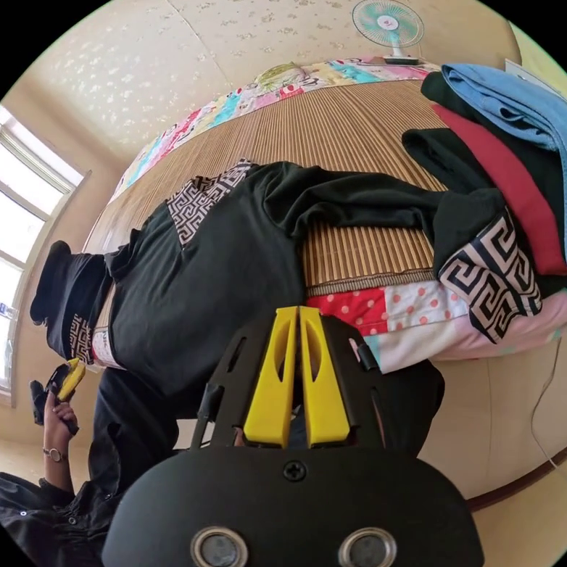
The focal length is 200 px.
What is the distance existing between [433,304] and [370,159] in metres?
0.373

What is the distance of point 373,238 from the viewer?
0.327 meters

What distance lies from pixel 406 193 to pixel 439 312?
0.231 metres

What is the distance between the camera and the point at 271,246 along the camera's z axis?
363 millimetres

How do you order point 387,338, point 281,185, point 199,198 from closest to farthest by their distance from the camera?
point 387,338
point 281,185
point 199,198

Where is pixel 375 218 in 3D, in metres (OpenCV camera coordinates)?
(0.162, -0.119, 0.333)

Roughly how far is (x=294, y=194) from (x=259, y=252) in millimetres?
139

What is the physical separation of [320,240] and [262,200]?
0.154 metres

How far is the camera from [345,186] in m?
0.365

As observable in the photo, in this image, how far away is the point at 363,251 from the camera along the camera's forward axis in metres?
0.323

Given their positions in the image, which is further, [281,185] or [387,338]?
[281,185]

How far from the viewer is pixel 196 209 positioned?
20.48 inches

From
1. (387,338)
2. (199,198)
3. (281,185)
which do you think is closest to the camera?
(387,338)

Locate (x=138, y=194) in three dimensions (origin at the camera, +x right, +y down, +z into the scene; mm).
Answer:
(-811, -529, 934)

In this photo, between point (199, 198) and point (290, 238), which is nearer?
point (290, 238)

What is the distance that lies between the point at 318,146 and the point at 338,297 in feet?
1.502

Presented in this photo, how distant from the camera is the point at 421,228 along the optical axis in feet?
1.004

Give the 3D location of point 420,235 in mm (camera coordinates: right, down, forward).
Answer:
(233, -91, 300)

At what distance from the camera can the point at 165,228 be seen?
0.542 metres

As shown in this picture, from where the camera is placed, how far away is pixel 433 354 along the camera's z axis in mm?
252

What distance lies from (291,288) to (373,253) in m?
0.148

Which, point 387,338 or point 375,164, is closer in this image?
point 387,338

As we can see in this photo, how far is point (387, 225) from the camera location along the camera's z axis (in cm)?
32.7
